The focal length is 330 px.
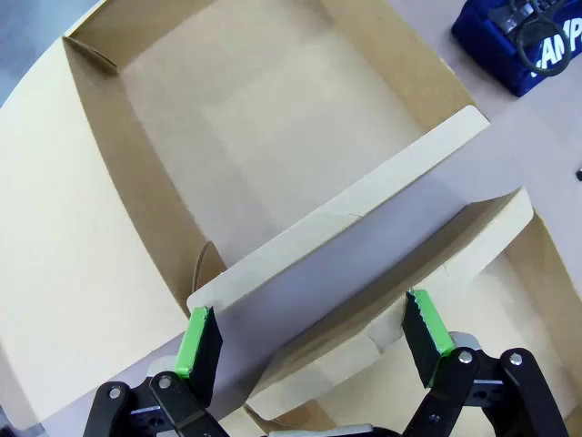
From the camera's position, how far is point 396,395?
223 mm

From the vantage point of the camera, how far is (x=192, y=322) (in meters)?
0.126

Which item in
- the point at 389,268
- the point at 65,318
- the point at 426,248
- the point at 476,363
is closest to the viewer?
the point at 476,363

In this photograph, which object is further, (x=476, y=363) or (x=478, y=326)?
(x=478, y=326)

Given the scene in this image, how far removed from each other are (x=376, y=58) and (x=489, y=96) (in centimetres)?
10.3

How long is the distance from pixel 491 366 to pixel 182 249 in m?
0.176

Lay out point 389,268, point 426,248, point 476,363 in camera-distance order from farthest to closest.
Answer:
point 389,268 → point 426,248 → point 476,363

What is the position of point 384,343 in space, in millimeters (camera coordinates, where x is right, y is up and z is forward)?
(43, -56, 143)

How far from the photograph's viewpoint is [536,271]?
0.180m

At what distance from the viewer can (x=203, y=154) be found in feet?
0.817

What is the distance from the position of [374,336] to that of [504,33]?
0.215 meters

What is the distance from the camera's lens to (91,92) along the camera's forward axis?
7.54 inches

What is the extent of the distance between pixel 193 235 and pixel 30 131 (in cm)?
14.5

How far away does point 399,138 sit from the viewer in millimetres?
230

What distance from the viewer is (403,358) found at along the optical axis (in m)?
0.224

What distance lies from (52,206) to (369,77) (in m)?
0.242

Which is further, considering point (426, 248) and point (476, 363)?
point (426, 248)

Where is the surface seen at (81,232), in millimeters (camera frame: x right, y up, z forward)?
(-119, -5, 162)

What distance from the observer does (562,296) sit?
15.8 centimetres

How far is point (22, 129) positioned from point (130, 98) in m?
0.110

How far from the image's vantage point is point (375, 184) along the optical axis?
14.4cm

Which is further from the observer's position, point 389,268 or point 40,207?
point 389,268

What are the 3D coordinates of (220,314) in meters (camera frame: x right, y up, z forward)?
(-0.034, -0.044, 0.153)
